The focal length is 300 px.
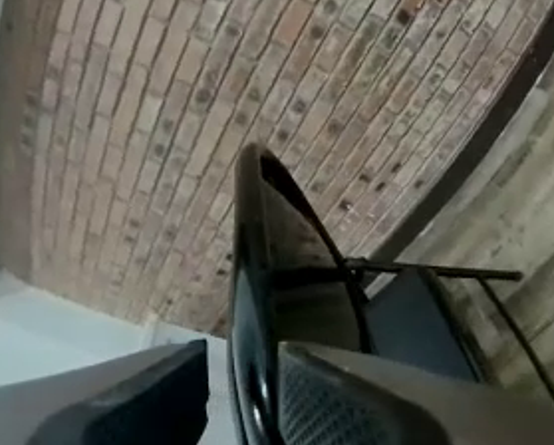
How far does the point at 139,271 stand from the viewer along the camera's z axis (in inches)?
40.45

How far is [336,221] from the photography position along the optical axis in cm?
95.5

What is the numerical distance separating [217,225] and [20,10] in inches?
32.73

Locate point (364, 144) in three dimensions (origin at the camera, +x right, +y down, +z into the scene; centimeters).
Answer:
(24.5, -21.3, 80.0)

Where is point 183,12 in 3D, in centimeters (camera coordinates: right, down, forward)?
(-20.4, -47.5, 55.9)

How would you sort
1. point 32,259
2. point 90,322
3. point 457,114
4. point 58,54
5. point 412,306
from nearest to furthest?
point 412,306 < point 58,54 < point 457,114 < point 32,259 < point 90,322

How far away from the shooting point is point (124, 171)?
30.93 inches

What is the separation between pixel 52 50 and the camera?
557 mm

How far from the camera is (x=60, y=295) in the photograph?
110.2 centimetres

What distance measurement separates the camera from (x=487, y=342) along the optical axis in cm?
66.5

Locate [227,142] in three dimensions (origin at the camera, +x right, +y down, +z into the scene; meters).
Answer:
(-0.130, -0.213, 0.763)

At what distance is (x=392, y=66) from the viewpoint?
0.676m

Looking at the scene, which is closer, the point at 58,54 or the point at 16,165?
the point at 58,54

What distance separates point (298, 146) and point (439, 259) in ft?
1.839

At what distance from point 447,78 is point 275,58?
46.9 centimetres

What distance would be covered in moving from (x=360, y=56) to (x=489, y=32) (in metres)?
0.383

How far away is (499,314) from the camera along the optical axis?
0.667m

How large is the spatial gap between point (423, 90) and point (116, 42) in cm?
79.7

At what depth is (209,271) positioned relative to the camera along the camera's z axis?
104.7cm

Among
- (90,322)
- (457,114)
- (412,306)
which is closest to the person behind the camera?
(412,306)

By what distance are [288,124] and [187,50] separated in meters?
0.313

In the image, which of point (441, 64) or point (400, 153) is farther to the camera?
point (400, 153)
